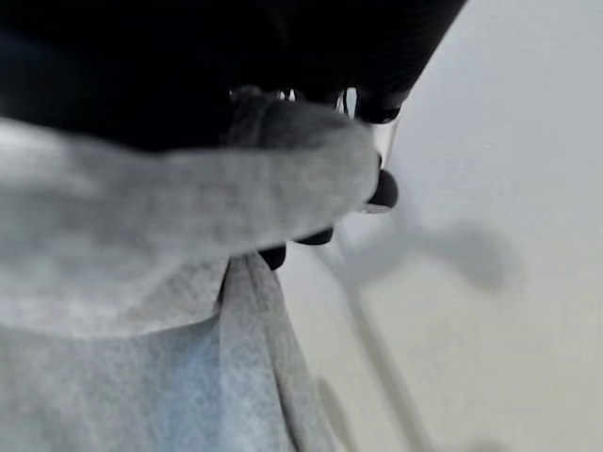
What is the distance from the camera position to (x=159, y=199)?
2.45 inches

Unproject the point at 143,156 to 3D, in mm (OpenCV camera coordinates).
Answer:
(-29, -17, 61)

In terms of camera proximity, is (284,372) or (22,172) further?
(284,372)

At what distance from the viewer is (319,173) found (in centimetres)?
7.4

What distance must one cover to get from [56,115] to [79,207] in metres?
0.02

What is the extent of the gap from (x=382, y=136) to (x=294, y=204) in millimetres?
58

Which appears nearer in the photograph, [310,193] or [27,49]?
[27,49]

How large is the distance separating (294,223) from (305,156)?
0.055 feet

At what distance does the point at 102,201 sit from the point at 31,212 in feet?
0.04

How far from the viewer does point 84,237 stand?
0.195 feet

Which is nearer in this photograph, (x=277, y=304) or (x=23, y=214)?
(x=23, y=214)

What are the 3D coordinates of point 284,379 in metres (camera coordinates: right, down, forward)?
(-0.001, 0.037, 0.079)

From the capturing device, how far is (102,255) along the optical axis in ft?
0.20

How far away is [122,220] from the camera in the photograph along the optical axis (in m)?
0.06

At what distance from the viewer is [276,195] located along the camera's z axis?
70 mm

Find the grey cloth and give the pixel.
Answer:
[188, 179]

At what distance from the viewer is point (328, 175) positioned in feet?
0.25

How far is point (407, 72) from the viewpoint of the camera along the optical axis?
0.07 metres
